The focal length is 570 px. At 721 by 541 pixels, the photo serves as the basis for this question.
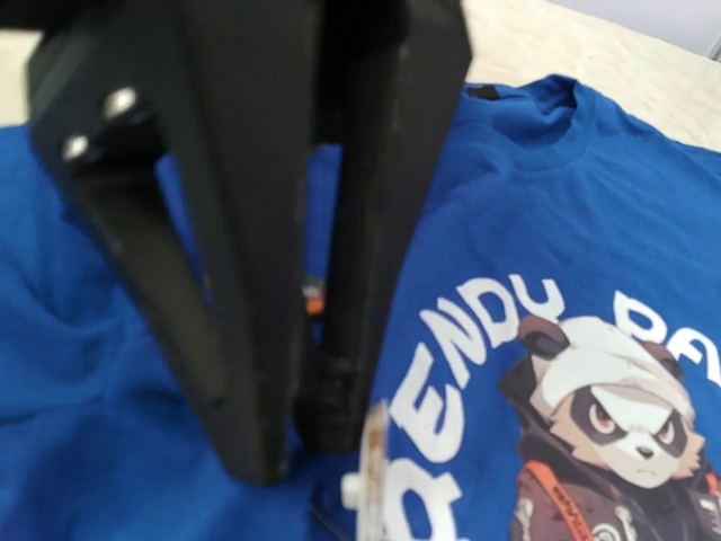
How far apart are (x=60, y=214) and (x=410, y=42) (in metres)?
0.15

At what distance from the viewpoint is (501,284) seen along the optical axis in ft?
0.75

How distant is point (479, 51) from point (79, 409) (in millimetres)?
360

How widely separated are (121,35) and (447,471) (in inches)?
5.73

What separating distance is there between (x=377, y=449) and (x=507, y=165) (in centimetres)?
21.4

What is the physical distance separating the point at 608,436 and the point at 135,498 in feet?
0.51

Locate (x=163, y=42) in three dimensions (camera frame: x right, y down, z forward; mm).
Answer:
(-22, -26, 60)

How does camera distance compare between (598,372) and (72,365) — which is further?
(598,372)

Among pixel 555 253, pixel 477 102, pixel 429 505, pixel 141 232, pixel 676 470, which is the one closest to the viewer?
pixel 141 232

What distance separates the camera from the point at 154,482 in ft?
0.42

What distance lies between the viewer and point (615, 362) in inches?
8.48

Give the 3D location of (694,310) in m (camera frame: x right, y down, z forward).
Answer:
(0.163, 0.019, 0.252)

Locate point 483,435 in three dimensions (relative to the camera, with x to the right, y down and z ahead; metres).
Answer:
(0.041, 0.053, 0.177)

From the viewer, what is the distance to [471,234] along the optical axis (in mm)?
243

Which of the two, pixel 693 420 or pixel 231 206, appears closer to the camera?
pixel 231 206

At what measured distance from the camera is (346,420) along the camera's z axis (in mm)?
102

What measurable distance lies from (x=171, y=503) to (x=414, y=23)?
0.11 meters

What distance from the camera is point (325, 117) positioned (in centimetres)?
10.6

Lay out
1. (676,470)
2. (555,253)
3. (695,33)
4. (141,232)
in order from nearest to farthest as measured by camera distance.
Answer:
1. (141,232)
2. (676,470)
3. (555,253)
4. (695,33)

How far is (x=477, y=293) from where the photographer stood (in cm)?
22.1

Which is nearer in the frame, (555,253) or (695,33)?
(555,253)

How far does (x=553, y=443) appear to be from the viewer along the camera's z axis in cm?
18.2

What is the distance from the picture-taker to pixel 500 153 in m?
0.29
